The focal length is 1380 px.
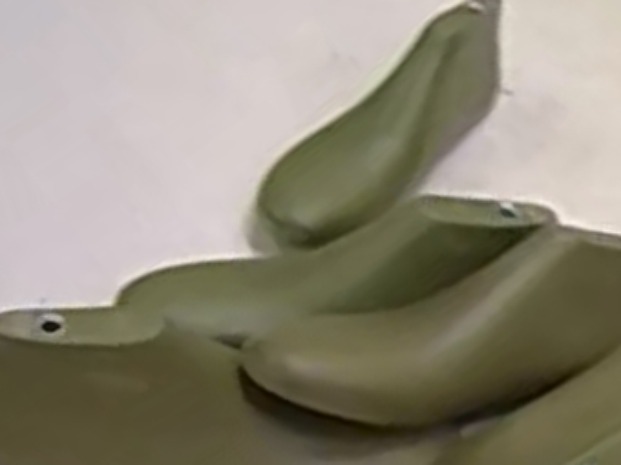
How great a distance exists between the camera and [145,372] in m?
0.746

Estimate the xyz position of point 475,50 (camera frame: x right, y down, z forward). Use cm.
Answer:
(12.0, -13.4, 103.4)

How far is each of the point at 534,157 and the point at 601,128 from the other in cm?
7.6

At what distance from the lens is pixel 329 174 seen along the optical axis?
955 millimetres

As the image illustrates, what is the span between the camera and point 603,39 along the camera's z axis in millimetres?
1170

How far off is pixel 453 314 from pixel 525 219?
0.298 ft

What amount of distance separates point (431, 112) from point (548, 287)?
21.7 cm

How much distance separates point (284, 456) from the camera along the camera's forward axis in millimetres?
773

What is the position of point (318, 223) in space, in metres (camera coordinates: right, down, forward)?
(0.005, -0.006, 0.943)

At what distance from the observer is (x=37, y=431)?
0.750 m

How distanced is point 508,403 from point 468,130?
0.298 m

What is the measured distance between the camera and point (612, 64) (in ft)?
3.753

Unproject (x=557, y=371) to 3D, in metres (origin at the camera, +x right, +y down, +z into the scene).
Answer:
(0.138, 0.078, 0.815)

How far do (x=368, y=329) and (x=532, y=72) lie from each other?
1.327ft

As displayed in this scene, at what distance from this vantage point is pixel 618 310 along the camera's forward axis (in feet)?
2.725

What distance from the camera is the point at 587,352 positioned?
82.2cm

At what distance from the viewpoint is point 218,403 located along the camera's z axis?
2.494 feet

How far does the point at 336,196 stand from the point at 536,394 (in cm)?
20.9
